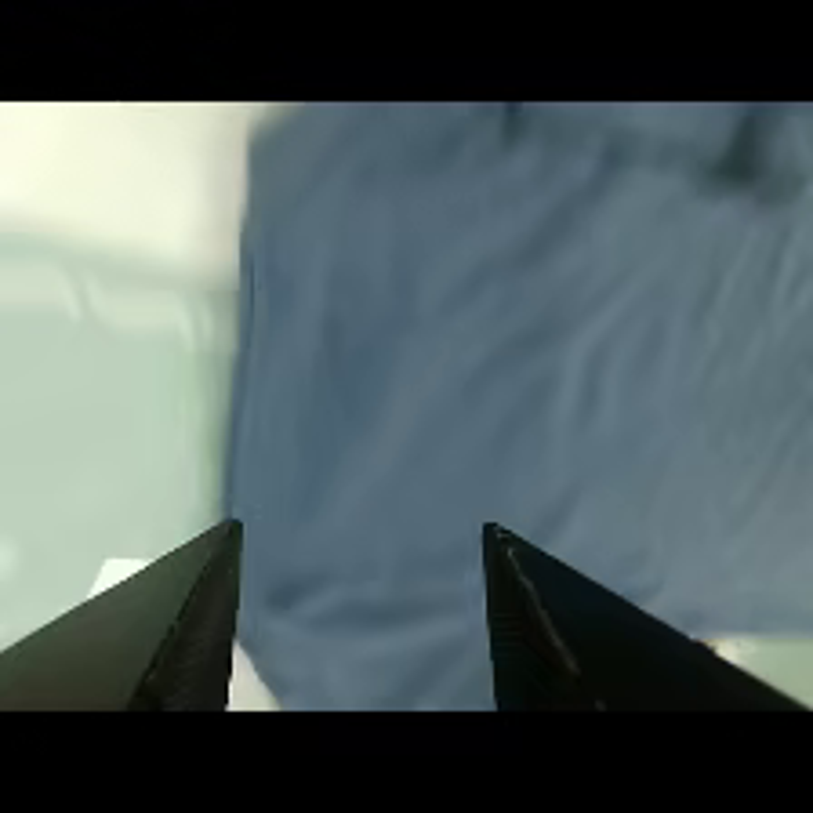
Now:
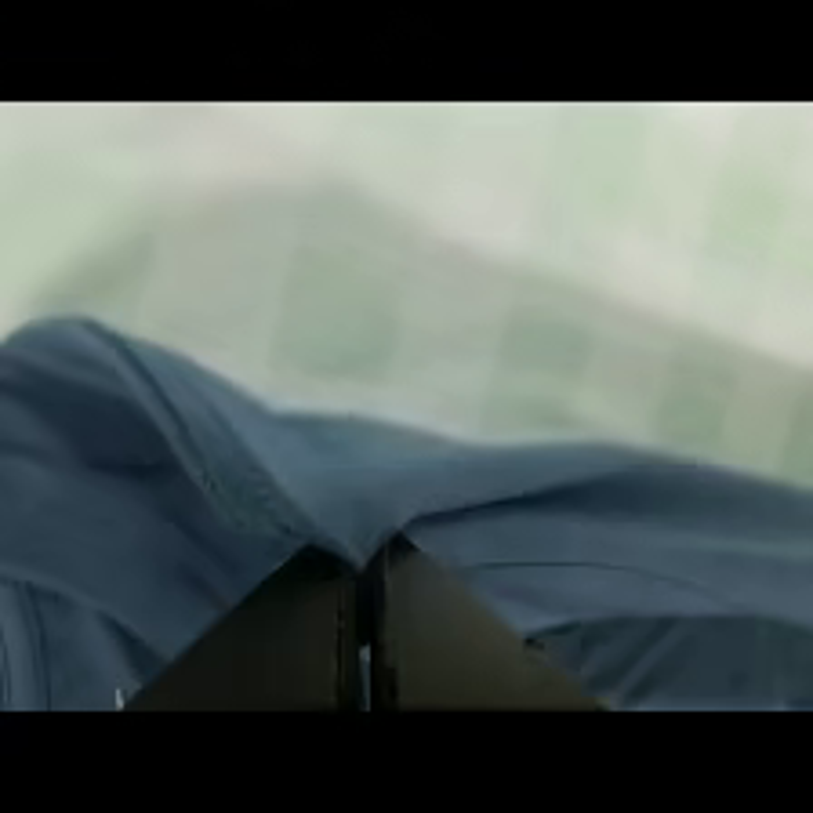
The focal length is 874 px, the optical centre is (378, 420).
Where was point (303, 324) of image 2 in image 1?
out of view
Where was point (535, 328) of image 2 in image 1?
out of view
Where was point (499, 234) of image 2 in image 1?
out of view
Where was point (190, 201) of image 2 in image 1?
out of view
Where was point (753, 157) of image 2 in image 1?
out of view
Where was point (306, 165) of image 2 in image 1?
out of view
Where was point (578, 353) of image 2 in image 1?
out of view
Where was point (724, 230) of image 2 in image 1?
out of view
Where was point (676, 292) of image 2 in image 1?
out of view
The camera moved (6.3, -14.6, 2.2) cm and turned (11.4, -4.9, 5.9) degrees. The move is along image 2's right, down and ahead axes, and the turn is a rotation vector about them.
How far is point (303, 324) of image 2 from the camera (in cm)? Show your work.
In image 1: out of view, so can't triangulate
Depth ≈ 24.9 cm
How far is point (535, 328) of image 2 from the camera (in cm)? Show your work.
In image 1: out of view, so can't triangulate
Depth ≈ 29.3 cm
